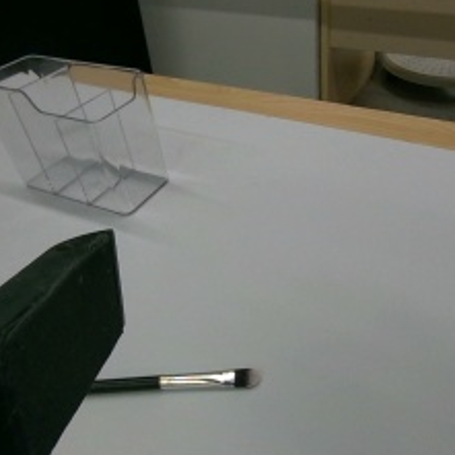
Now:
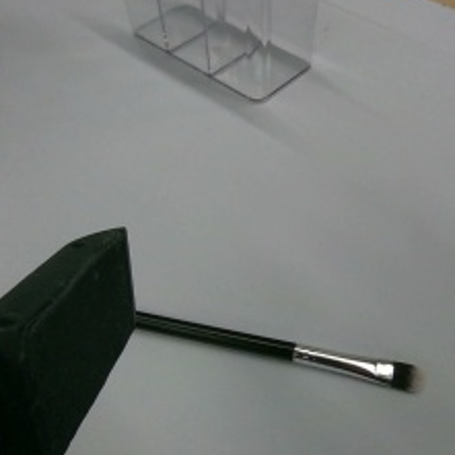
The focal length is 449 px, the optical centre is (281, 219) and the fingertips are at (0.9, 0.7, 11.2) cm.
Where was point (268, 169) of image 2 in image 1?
[138, 261]
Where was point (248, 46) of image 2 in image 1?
[119, 176]
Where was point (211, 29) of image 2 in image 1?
[88, 170]
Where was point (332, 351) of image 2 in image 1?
[188, 373]
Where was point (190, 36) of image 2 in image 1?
[70, 178]
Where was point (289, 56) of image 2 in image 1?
[149, 176]
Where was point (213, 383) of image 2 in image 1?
[96, 424]
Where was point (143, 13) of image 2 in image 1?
[30, 169]
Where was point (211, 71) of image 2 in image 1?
[89, 200]
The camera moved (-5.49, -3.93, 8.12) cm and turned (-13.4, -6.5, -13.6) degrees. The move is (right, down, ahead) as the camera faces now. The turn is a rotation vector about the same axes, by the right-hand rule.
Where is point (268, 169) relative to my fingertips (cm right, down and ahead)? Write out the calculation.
In image 1: (138, 261)
Lens distortion: small
Without the rotation = (138, 261) rotated by (13.4, 6.5, 13.6) degrees = (197, 128)
Shift in x = 197 - 268 = -71 px
Pixels from centre = 197 - 281 = -84 px
Depth = (focal length * move right - pixels from centre * move ahead) / shift = (449 * (-5.49) - (-84) * 8.12) / (-71) = (-2465.01 - (-682.08)) / (-71) = -1782.93 / (-71) = 25.1 cm
Right of the camera = (x - centre x) * depth / focal length = (268 - 281) * 25.1 / 449 = -0.7 cm
Down from the camera = (y - centre y) * depth / focal length = (169 - 219) * 25.1 / 449 = -2.8 cm
From the fingertips = (right, down, depth) - fingertips = (-0.7, -2.8, 25.1) - (0.9, 0.7, 11.2) = (-1.6, -3.5, 13.9) cm
Between the fingers? no
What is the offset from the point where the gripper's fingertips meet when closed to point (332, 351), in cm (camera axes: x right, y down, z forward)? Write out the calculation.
In image 1: (188, 373)
Lens distortion: small
Without the rotation = (188, 373) rotated by (13.4, 6.5, 13.6) degrees = (223, 243)
Shift in x = 223 - 332 = -109 px
Pixels from centre = 223 - 281 = -58 px
Depth = (focal length * move right - pixels from centre * move ahead) / shift = (449 * (-5.49) - (-58) * 8.12) / (-109) = (-2465.01 - (-470.96)) / (-109) = -1994.05 / (-109) = 18.3 cm
Right of the camera = (x - centre x) * depth / focal length = (332 - 281) * 18.3 / 449 = 2.1 cm
Down from the camera = (y - centre y) * depth / focal length = (351 - 219) * 18.3 / 449 = 5.4 cm
From the fingertips = (right, down, depth) - fingertips = (2.1, 5.4, 18.3) - (0.9, 0.7, 11.2) = (1.2, 4.7, 7.1) cm
Between the fingers? no
